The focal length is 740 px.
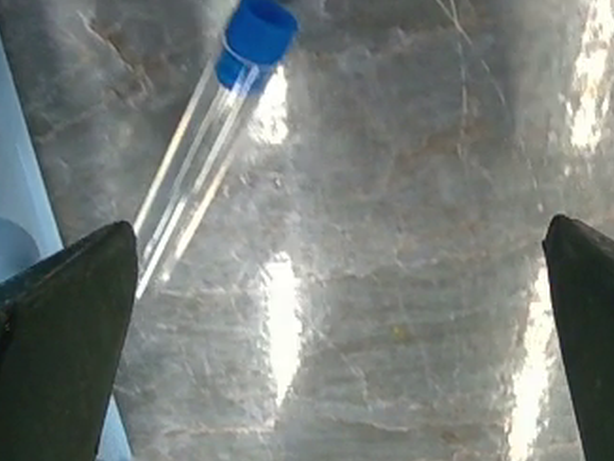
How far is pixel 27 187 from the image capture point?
0.562ft

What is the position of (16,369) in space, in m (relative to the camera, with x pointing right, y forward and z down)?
(-0.038, 0.101, 0.018)

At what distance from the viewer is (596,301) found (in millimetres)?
119

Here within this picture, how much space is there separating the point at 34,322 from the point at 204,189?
0.07 meters

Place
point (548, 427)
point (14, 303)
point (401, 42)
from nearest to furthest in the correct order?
point (14, 303) → point (401, 42) → point (548, 427)

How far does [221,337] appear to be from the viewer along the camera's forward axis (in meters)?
0.21

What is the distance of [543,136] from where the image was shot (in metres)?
0.16

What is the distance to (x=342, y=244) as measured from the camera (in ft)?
0.60

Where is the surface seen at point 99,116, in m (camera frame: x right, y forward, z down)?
(-0.046, 0.166, -0.026)

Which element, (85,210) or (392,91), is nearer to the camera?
(392,91)

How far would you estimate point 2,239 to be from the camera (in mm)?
143

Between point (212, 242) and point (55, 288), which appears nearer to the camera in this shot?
point (55, 288)

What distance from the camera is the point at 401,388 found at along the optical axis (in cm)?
21.6

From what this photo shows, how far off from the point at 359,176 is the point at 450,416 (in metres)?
0.09

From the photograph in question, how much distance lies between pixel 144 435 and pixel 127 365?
31 millimetres

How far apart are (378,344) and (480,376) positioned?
3.1 centimetres

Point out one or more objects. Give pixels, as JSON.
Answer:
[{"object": "clear blue-capped tube", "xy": [218, 129]}]

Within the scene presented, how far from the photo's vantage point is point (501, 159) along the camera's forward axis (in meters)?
0.17
